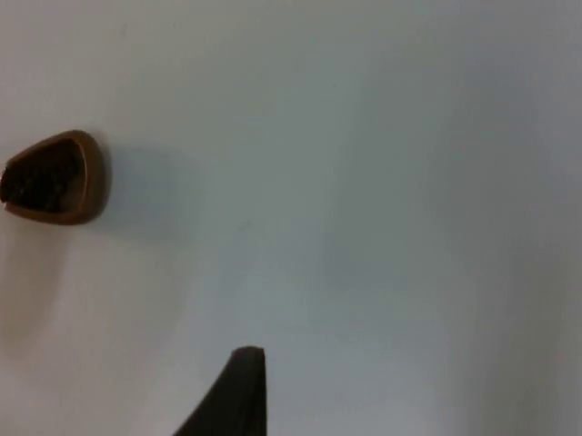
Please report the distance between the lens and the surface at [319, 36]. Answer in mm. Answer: 440 millimeters
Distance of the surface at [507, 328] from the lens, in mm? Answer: 373 millimeters
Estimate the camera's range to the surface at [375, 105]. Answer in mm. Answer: 420 millimeters
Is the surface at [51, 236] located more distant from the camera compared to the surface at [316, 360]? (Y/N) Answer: Y
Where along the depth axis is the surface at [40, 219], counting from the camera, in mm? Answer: 448 millimeters
